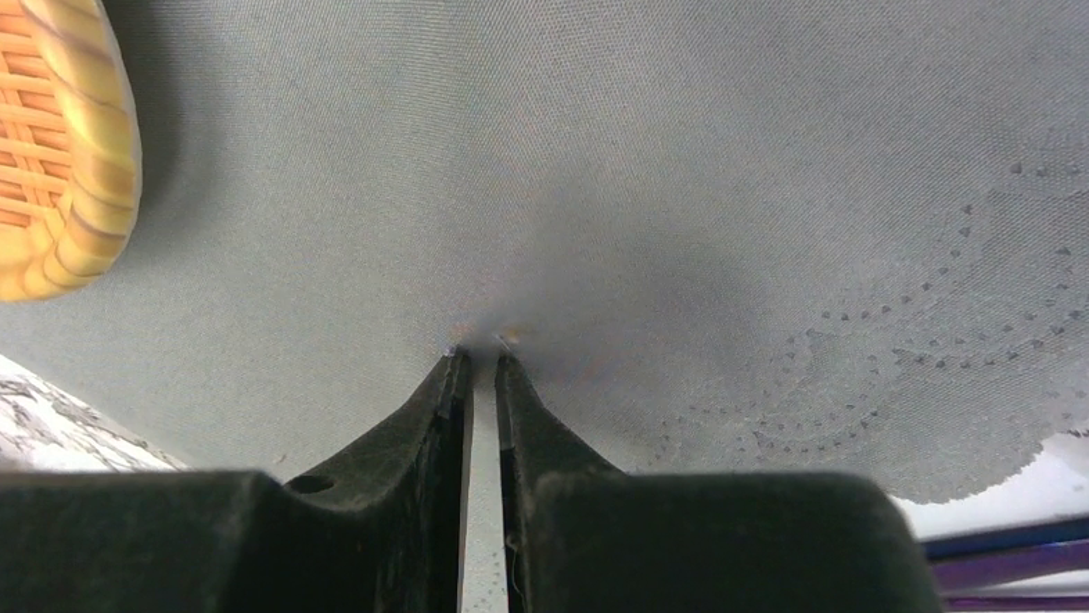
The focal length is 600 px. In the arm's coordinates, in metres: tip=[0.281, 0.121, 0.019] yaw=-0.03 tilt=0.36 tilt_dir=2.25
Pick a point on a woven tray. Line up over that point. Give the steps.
Woven tray: pixel (25, 132)
Going straight down, the gripper lands at: (485, 364)
Gap right in the picture ≈ -0.101 m
Gap up in the picture ≈ 0.056 m
Picture right, in the arm's axes = (cos(yaw), sin(yaw)) = (cos(-0.03), sin(-0.03)) = (1.000, -0.030)
Picture up, in the arm's axes = (-sin(yaw), cos(yaw)) = (0.030, 1.000)
Move = gap right × picture right + gap up × picture up = -0.101 × (1.000, -0.030) + 0.056 × (0.030, 1.000) = (-0.099, 0.059) m
New position = tip + move = (0.281, 0.121) + (-0.099, 0.059) = (0.182, 0.180) m
Distance to move = √((-0.099)² + 0.059²) = 0.115 m
Lined up to begin with (within 0.02 m)? 0.115 ≥ 0.02, so no
